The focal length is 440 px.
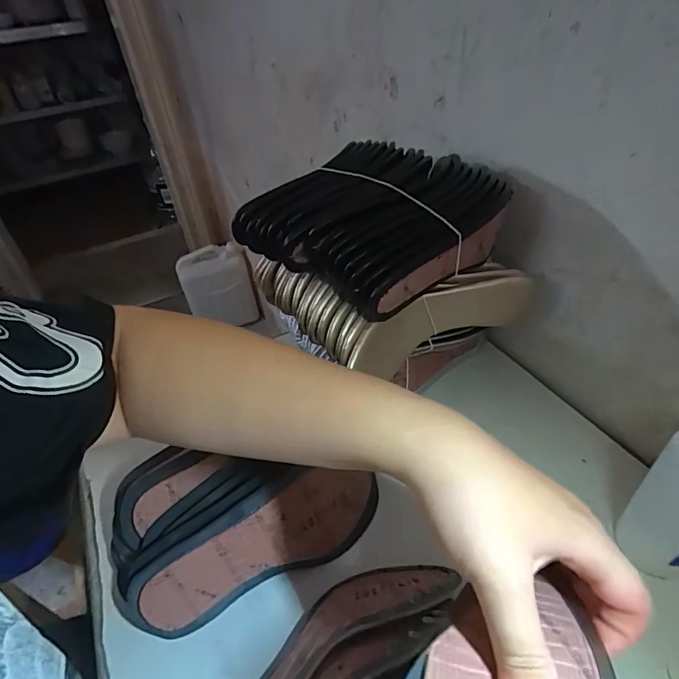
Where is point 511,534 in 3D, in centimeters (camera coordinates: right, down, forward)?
(7.1, 8.1, 18.3)

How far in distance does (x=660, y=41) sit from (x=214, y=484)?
0.476 metres

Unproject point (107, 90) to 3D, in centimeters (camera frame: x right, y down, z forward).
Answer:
(-112.1, -120.6, 213.5)

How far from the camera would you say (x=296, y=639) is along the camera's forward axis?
13.71 inches

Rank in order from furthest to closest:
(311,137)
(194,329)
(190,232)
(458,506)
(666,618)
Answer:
1. (190,232)
2. (311,137)
3. (666,618)
4. (194,329)
5. (458,506)

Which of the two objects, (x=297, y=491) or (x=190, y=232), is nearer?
(x=297, y=491)

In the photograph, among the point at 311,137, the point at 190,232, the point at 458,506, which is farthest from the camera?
the point at 190,232

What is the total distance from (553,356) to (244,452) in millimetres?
395

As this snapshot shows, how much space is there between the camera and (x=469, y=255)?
0.405 metres

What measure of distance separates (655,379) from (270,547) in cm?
37.9

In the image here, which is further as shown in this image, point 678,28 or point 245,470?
point 245,470

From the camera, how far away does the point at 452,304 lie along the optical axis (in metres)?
0.434

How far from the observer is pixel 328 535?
0.400 m

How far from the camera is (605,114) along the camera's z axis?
0.343m

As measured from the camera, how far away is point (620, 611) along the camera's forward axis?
203mm

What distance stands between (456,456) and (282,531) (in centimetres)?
23.8

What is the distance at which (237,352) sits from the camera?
280 millimetres

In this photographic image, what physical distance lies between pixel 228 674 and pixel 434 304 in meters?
0.360

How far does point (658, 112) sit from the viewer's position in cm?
31.3

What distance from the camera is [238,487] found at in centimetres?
39.3

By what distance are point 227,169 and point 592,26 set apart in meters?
1.233

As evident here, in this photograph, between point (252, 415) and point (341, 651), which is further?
point (341, 651)

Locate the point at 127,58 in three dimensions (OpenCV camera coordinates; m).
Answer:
(-0.746, -0.991, 1.557)
